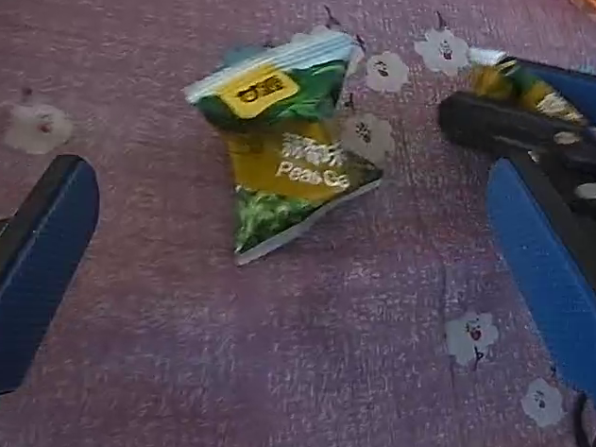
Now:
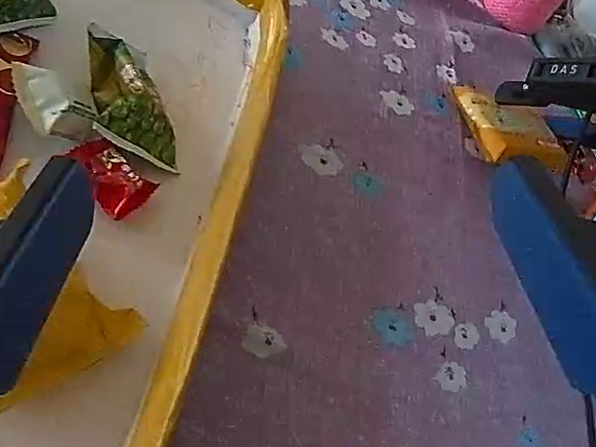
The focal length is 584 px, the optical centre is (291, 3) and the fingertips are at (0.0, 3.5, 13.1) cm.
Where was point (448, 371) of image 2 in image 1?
[360, 129]
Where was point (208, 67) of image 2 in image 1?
out of view
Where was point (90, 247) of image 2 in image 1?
out of view
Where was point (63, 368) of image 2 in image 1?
out of view
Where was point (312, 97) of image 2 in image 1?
out of view
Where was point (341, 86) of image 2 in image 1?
out of view
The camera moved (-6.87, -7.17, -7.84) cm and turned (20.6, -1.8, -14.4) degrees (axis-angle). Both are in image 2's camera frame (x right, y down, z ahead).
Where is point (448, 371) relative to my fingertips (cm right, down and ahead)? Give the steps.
In image 1: (360, 129)
Lens distortion: too large to triangulate
Depth by eye: about 24.0 cm
Right of the camera: about 7.7 cm
Down from the camera: about 18.2 cm
Offset = (right, down, depth) - fingertips = (7.7, 18.2, 24.0) - (0.0, 3.5, 13.1) = (7.7, 14.7, 10.9) cm
Between the fingers? no
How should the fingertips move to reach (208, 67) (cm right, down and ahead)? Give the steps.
In image 1: out of view, so can't triangulate
Depth by eye: about 32.5 cm
Right of the camera = (x - centre x) * depth / focal length = (208 - 291) * 32.5 / 584 = -4.6 cm
Down from the camera = (y - centre y) * depth / focal length = (67 - 3) * 32.5 / 584 = 3.6 cm
Offset = (right, down, depth) - fingertips = (-4.6, 3.6, 32.5) - (0.0, 3.5, 13.1) = (-4.6, 0.1, 19.4) cm
Between the fingers? no
